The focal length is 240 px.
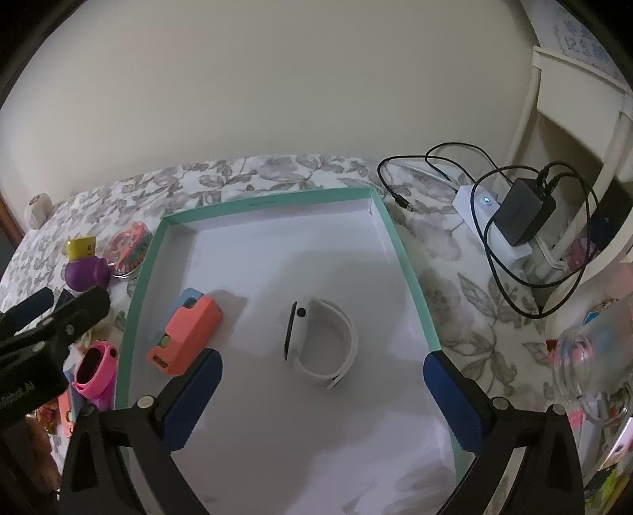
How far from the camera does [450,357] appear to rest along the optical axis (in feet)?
0.543

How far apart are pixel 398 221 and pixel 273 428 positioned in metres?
0.229

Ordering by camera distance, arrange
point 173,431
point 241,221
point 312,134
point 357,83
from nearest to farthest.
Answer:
point 173,431 < point 241,221 < point 357,83 < point 312,134

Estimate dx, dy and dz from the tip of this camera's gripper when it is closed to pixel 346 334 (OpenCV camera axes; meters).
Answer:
(0.017, 0.002, 0.037)

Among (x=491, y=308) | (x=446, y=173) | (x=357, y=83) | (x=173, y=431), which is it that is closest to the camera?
(x=173, y=431)

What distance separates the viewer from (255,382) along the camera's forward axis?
0.157 m

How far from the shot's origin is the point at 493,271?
177 millimetres

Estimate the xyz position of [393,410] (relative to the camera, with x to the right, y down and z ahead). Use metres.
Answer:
(0.049, 0.089, 0.144)

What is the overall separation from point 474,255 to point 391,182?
14.3 centimetres

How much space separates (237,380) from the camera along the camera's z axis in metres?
0.157

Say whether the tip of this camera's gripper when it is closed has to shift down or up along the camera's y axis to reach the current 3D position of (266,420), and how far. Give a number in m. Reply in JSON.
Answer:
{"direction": "down", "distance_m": 0.058}

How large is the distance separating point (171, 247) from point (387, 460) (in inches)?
10.85

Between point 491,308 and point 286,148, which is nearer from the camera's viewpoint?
point 491,308

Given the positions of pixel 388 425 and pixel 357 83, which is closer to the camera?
pixel 388 425

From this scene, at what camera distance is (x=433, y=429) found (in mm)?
133

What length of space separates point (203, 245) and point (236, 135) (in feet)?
0.758

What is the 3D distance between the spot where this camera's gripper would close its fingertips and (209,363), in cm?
6.2

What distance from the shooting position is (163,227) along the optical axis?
0.708ft

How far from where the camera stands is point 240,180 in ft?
0.999

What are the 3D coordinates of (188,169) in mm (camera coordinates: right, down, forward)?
(-223, -186, 338)

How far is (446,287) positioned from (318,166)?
231mm

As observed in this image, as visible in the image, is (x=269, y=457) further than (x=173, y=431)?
Yes

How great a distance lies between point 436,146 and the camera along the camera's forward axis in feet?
1.091

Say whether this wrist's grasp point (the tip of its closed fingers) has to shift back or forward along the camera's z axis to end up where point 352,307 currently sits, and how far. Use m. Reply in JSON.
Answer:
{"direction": "forward", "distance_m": 0.060}

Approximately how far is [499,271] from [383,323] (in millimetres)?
153

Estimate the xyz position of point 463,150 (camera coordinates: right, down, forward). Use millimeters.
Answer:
(247, -223, 327)

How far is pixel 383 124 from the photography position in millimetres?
317
